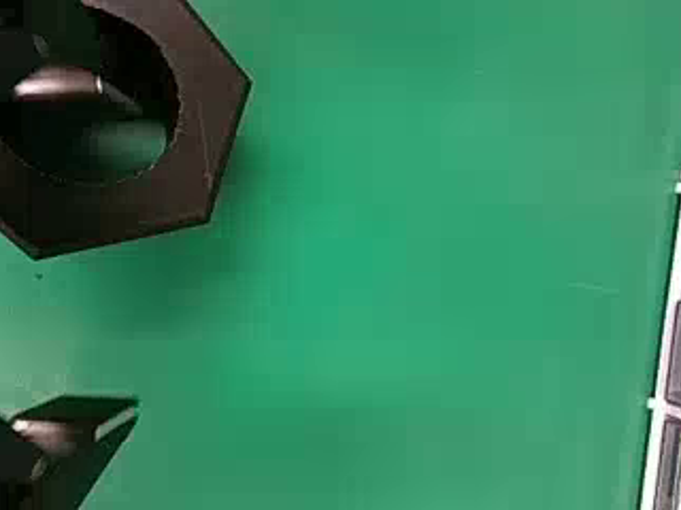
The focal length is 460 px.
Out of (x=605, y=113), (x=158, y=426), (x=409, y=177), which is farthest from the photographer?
(x=605, y=113)

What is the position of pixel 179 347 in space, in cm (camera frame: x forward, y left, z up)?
(25.5, 8.9, -5.1)

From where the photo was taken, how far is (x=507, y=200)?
29.9cm

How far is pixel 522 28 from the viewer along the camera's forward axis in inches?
11.66

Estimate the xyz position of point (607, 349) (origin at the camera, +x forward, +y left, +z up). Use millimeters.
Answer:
(321, -190, -68)

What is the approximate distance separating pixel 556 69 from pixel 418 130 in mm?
109

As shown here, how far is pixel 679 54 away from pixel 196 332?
1.263ft

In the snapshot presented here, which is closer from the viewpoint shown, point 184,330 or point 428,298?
point 184,330

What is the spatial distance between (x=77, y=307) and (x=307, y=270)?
12.4 centimetres

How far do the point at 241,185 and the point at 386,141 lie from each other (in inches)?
3.56

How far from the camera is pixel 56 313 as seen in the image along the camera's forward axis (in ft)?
0.789

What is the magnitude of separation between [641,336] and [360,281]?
0.217m

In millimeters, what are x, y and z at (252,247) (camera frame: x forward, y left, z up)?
(262, 50, 4)

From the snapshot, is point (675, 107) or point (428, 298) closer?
point (428, 298)

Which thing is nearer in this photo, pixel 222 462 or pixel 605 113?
pixel 222 462

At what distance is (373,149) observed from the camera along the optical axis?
0.277 metres

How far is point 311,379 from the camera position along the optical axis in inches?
10.77

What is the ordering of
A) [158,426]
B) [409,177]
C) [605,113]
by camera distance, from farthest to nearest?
[605,113]
[409,177]
[158,426]

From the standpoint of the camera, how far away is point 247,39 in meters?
0.259

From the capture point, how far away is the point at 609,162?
31.6 centimetres

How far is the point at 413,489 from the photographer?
291mm

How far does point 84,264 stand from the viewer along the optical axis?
24.2cm

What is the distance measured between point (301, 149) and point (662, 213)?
0.876 ft
